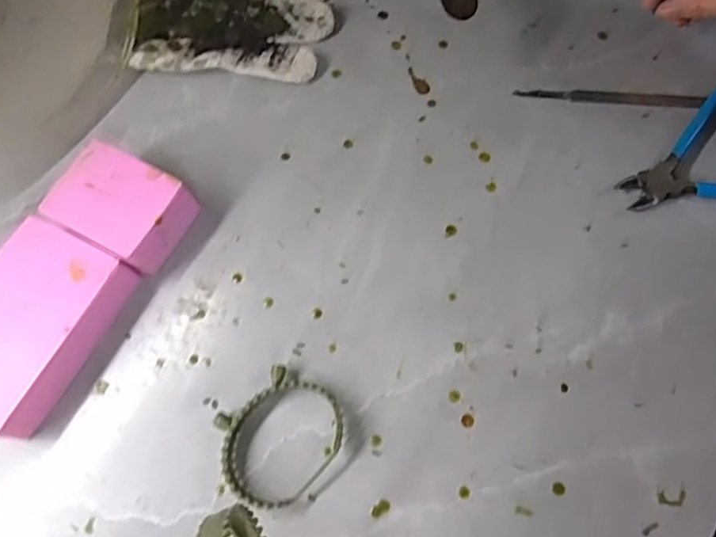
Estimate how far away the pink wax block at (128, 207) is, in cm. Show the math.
Edge pixels: (64, 172), (182, 240)
Real size ≈ 8.3 cm
Apparent size = sqrt((182 - 64)^2 + (240 - 172)^2) = 136 px
Focal length ≈ 610 px
Depth = focal length * real size / apparent size = 610 * 8.3 / 136 = 37.2 cm
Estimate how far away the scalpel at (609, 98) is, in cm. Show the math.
Edge pixels: (513, 92), (702, 103)
Real size ≈ 13.3 cm
Apparent size = sqrt((702 - 513)^2 + (103 - 92)^2) = 189 px
Depth = focal length * real size / apparent size = 610 * 13.3 / 189 = 42.9 cm
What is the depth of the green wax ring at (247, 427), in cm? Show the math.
Edge pixels: (280, 365), (280, 510)
Real size ≈ 8.0 cm
Apparent size = 510 - 365 = 145 px
Depth = focal length * real size / apparent size = 610 * 8.0 / 145 = 33.7 cm
